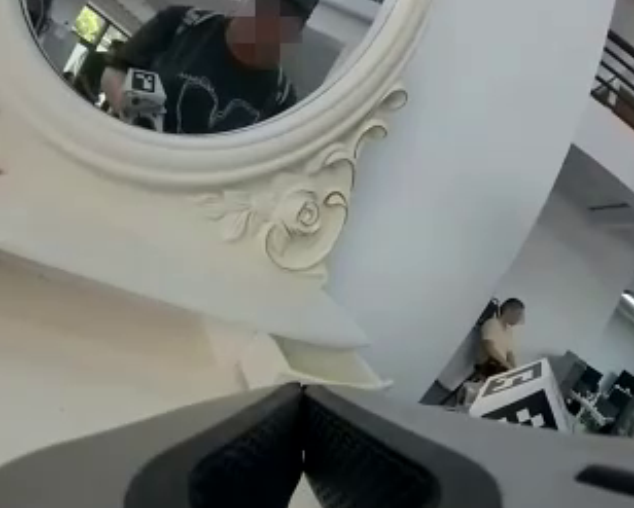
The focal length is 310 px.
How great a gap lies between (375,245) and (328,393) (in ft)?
2.10

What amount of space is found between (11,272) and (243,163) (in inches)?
10.82

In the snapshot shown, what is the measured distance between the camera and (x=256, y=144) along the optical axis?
325 millimetres

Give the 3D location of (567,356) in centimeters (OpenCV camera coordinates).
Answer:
(297.3, 124.2, 310.7)

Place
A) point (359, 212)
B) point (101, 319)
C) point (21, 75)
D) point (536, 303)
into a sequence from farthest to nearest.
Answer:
point (536, 303) > point (359, 212) > point (101, 319) > point (21, 75)

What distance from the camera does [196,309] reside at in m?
0.25

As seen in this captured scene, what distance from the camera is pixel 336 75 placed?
35.6 cm

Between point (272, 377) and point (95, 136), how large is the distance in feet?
0.91

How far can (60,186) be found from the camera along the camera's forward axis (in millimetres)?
248

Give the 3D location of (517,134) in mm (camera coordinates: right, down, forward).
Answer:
(485, -279, 650)

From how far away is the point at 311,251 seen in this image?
17.86 inches

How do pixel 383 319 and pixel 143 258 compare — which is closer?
pixel 143 258

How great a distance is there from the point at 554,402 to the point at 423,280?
531 millimetres

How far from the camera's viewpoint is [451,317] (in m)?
0.71

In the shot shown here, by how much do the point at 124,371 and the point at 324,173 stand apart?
329 millimetres

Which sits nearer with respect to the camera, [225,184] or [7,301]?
[7,301]

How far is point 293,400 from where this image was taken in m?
0.10

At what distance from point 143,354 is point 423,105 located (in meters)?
0.74

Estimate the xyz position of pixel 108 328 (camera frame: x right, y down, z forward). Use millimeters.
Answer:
(-207, 77, 268)

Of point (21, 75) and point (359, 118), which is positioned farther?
point (359, 118)

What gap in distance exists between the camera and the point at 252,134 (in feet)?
1.07

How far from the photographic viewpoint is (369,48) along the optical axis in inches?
14.05

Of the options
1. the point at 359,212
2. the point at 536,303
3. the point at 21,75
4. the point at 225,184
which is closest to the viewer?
the point at 21,75
